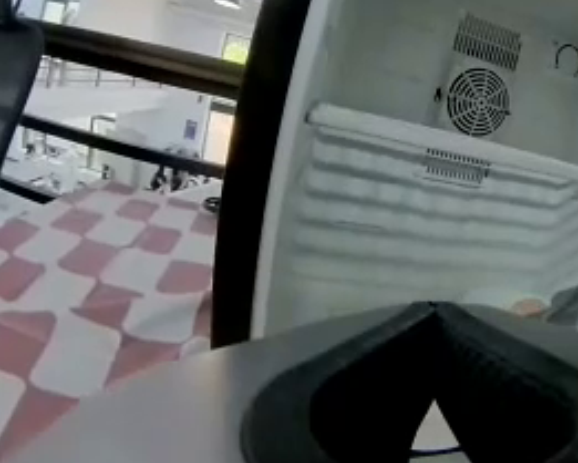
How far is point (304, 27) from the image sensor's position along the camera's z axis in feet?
0.423

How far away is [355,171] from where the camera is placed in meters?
0.352

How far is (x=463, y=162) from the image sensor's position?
0.338 meters

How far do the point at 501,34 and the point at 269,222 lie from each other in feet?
1.092

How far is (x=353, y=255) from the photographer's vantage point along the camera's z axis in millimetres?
395

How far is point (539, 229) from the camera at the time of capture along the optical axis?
14.16 inches

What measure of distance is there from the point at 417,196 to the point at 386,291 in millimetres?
127

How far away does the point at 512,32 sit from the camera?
0.269 metres

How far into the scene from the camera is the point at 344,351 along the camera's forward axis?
0.280 ft

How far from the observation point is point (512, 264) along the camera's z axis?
15.07 inches

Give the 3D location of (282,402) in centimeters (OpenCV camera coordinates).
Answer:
(-0.3, 3.4, 7.0)

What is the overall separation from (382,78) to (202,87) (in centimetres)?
46.8

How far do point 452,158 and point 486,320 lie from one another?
0.298 m

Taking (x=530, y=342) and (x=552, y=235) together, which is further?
(x=552, y=235)

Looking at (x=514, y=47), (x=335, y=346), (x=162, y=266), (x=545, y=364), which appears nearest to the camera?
(x=545, y=364)

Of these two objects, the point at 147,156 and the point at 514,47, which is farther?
the point at 147,156

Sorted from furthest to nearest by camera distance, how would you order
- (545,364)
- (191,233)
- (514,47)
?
1. (191,233)
2. (514,47)
3. (545,364)

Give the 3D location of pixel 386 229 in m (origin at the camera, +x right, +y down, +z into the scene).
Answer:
(0.108, 0.000, 0.378)

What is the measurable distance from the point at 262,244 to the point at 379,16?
0.266 meters

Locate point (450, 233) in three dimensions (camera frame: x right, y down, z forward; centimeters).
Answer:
(18.9, 0.9, 37.4)

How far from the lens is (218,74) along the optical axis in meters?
0.653

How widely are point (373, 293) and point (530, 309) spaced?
0.608 feet

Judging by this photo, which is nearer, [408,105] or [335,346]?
[335,346]
